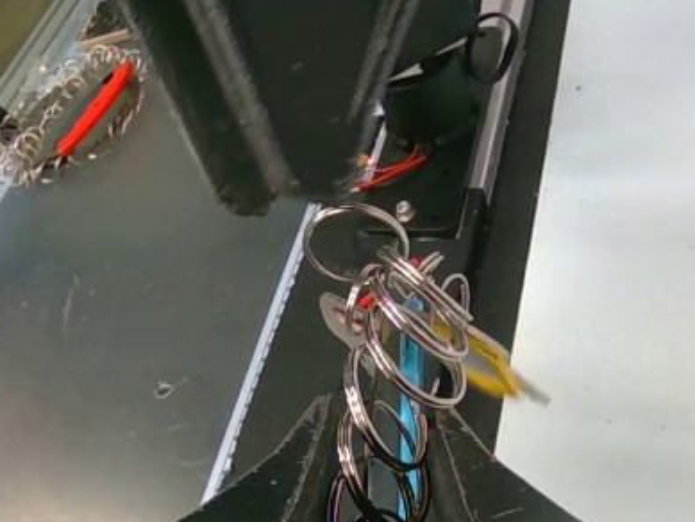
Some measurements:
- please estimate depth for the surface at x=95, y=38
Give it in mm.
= 773
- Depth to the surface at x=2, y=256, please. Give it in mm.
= 623
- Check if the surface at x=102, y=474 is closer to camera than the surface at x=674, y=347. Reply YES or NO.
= NO
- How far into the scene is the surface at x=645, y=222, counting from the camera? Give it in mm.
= 413
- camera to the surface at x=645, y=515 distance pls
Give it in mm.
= 315
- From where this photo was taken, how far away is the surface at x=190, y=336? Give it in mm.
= 485
